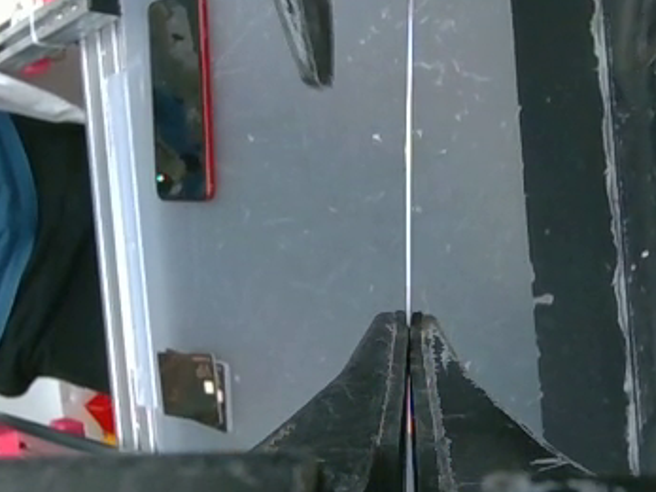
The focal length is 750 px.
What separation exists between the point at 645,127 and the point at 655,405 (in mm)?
126

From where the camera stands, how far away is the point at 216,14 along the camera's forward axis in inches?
21.67

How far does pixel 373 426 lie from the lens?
8.7 centimetres

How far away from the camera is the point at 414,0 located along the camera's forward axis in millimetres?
408

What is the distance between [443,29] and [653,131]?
132 mm

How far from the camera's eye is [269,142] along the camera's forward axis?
0.517 m

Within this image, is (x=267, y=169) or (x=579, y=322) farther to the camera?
(x=267, y=169)

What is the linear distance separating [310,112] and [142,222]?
239mm

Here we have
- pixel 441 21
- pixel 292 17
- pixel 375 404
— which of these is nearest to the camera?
pixel 375 404

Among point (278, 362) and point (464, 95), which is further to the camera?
point (278, 362)

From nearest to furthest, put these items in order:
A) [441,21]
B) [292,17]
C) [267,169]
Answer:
[292,17]
[441,21]
[267,169]

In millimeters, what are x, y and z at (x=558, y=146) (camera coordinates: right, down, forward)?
(111, -48, 347)

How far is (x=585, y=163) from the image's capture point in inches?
13.29

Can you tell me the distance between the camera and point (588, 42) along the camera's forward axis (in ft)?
1.084

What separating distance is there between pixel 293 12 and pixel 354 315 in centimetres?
35.4

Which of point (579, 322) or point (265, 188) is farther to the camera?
point (265, 188)

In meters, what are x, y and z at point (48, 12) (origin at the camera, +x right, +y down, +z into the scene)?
(-0.250, -0.210, 0.697)

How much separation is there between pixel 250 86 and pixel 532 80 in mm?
232

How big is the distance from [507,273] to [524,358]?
44 millimetres

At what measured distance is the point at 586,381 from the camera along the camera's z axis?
346 millimetres

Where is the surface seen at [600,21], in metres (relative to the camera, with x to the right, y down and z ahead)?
(0.124, -0.102, 0.325)

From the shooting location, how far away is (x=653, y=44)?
0.395 ft

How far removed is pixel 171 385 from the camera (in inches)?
25.20
